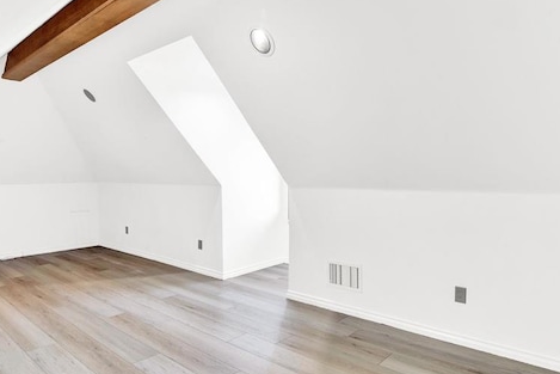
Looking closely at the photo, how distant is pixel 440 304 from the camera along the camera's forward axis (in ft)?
8.56

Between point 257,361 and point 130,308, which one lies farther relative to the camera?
point 130,308

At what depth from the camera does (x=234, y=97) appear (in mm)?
2859

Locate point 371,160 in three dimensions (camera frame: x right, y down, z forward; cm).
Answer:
(59, -17, 266)

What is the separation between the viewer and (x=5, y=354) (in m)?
2.13

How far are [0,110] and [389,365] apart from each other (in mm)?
4258

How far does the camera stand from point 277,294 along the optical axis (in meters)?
3.42

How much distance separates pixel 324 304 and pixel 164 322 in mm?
1240

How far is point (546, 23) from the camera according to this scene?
1689 mm

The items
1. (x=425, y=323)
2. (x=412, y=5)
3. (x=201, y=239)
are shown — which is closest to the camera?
(x=412, y=5)

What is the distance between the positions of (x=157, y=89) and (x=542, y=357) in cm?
316

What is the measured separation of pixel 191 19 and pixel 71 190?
376cm

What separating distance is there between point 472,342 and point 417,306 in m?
0.36

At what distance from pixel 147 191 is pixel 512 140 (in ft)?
12.4

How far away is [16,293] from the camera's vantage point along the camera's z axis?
3.23 meters

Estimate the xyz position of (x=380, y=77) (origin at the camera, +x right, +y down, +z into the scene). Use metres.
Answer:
(0.52, -0.58, 2.18)

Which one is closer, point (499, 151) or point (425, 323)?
point (499, 151)

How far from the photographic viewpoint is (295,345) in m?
2.43

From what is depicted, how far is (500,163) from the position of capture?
2251mm

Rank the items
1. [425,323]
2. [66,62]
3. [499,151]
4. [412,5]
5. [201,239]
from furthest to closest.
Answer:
[201,239]
[66,62]
[425,323]
[499,151]
[412,5]

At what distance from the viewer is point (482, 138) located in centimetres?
220

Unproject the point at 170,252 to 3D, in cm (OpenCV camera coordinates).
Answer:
(-128, 76, 442)

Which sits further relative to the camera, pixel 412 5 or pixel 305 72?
pixel 305 72
